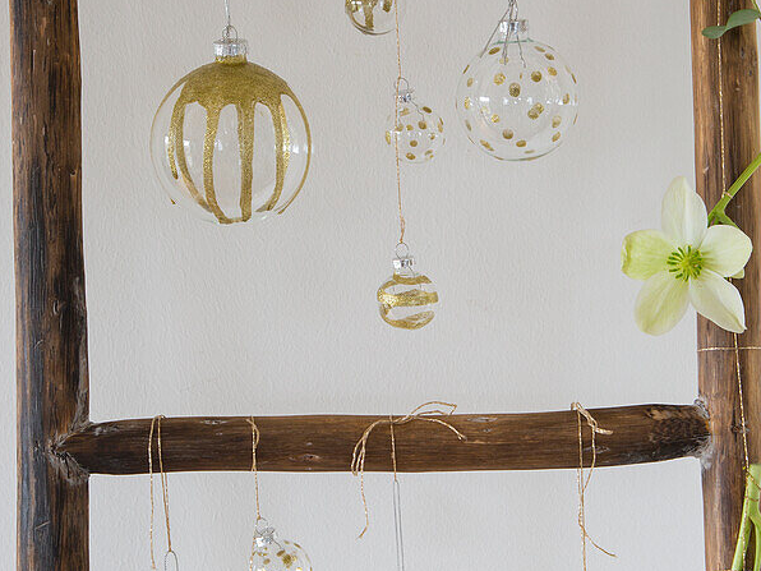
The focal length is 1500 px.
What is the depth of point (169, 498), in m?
0.902
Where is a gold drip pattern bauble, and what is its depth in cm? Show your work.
Location: (230, 138)
Endpoints: (216, 41), (243, 221)
Apparent span = sqrt((243 - 216)**2 + (221 - 41)**2) = 182 px
Physical span ~ 9.0 cm
Depth = focal length * physical span / apparent span = 1500 * 9.0 / 182 = 74.2 cm
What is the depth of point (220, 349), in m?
0.899
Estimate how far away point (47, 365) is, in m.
0.789
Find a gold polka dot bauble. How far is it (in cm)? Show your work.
Location: (517, 96)
Endpoints: (513, 19), (520, 160)
Apparent span = sqrt((520 - 513)**2 + (160 - 19)**2) = 141 px
Physical span ~ 7.2 cm
Depth = focal length * physical span / apparent span = 1500 * 7.2 / 141 = 76.6 cm
